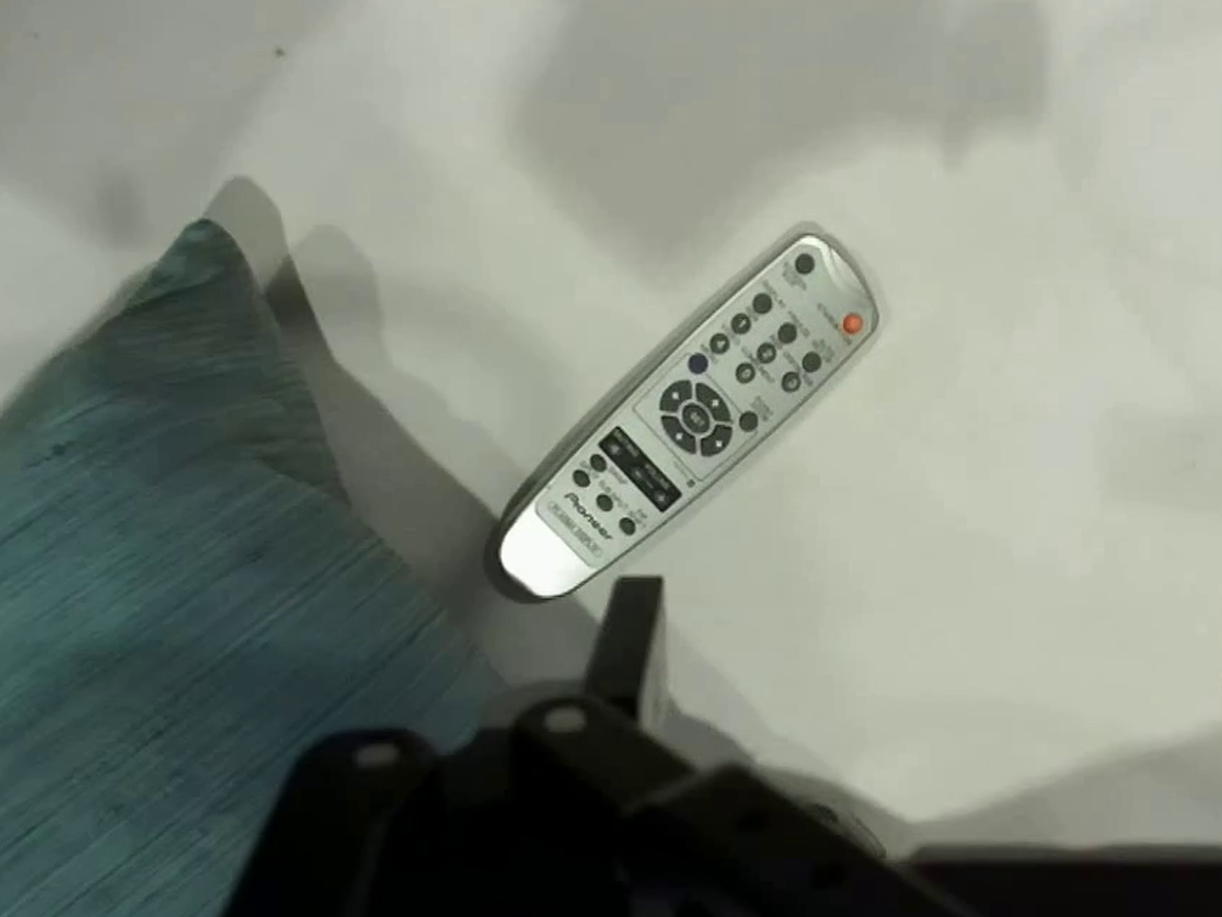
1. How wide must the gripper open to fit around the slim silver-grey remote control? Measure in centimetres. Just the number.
4.9
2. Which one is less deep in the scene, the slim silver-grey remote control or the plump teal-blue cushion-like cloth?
plump teal-blue cushion-like cloth
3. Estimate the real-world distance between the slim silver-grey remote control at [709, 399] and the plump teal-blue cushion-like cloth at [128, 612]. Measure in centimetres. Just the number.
19.0
